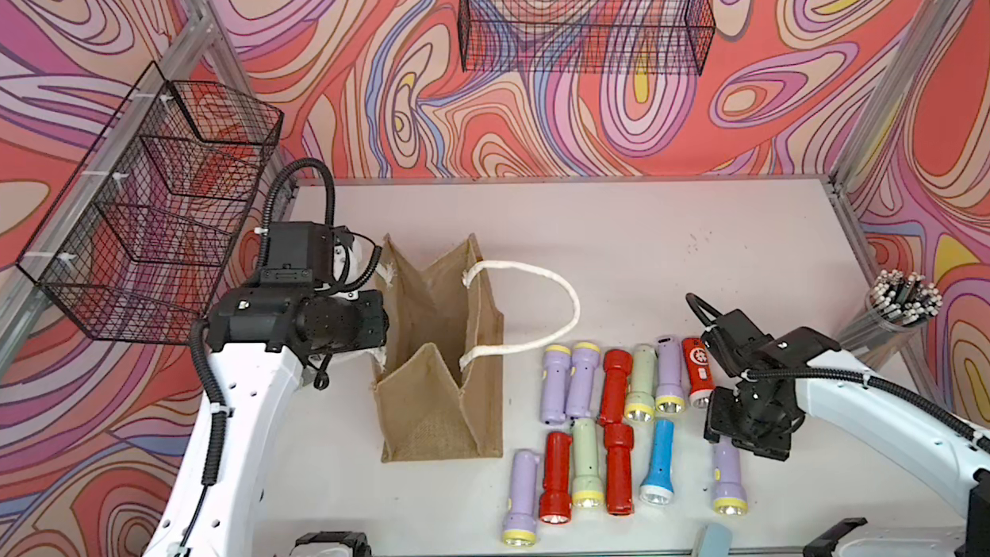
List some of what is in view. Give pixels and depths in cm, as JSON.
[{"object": "red flashlight top row", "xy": [619, 364], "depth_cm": 92.5}, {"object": "red flashlight", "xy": [555, 508], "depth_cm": 79.6}, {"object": "cup of pens", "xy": [903, 297], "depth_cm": 86.4}, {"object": "green flashlight bottom row", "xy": [586, 439], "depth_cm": 85.1}]
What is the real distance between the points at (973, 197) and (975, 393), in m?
0.30
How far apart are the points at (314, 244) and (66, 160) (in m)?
0.36
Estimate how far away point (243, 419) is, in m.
0.44
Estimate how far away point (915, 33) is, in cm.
98.8
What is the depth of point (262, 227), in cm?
57.4
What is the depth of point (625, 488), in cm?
81.7
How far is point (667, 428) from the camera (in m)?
0.87
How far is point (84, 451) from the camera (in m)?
0.72
